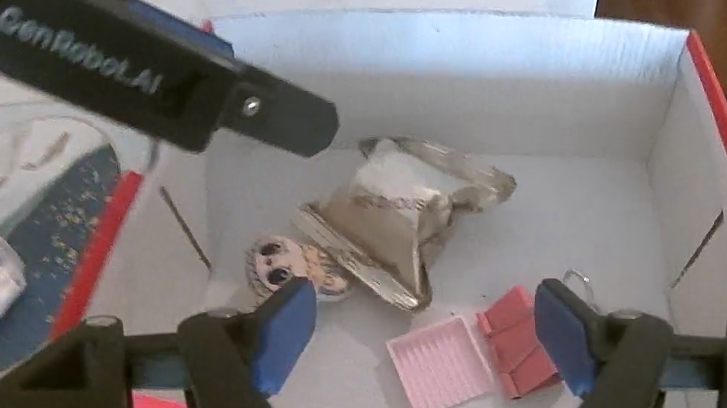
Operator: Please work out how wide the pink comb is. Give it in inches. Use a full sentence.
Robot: Width-wise, the pink comb comes in at 1.9 inches.
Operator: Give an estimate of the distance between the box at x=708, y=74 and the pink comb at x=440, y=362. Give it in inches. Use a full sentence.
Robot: The real-world distance between the box and the pink comb is approximately 7.9 inches.
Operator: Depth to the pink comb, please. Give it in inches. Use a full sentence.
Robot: The pink comb sits 10.5 inches from the camera.
